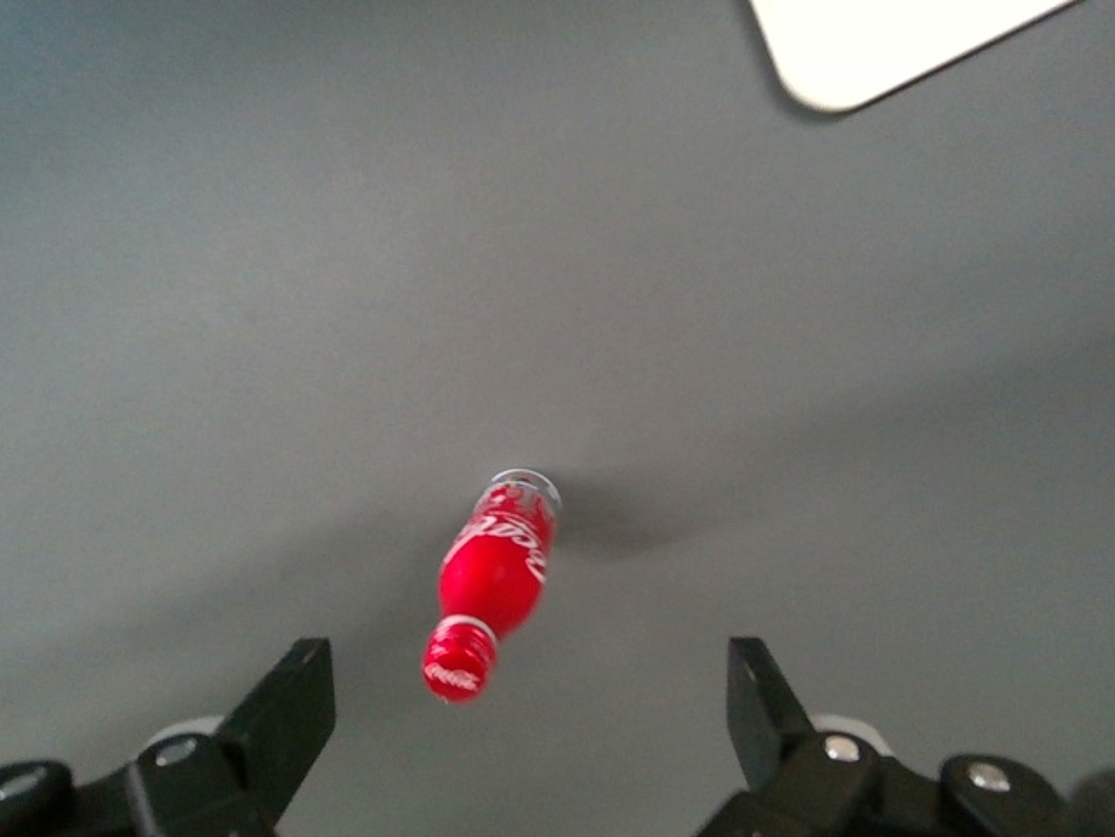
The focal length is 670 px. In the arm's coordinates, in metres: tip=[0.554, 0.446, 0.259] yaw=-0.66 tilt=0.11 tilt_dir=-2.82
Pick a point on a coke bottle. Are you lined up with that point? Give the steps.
Coke bottle: pixel (493, 567)
Going straight down, the gripper lands at: (577, 411)
Error right in the image: about -0.034 m
Error up in the image: about -0.049 m
Image right, in the arm's axes = (cos(yaw), sin(yaw)) = (cos(-0.66), sin(-0.66)) = (0.790, -0.613)
Image up, in the arm's axes = (-sin(yaw), cos(yaw)) = (0.613, 0.790)
Move = error right * image right + error up * image up = -0.034 * (0.790, -0.613) + (-0.049) * (0.613, 0.790) = (-0.057, -0.018) m
Target = tip + move = (0.554, 0.446) + (-0.057, -0.018) = (0.497, 0.428) m
Length of the move = sqrt((-0.057)^2 + (-0.018)^2) = 0.060 m
Lined up (within 0.02 m)? 0.060 >= 0.02, so no
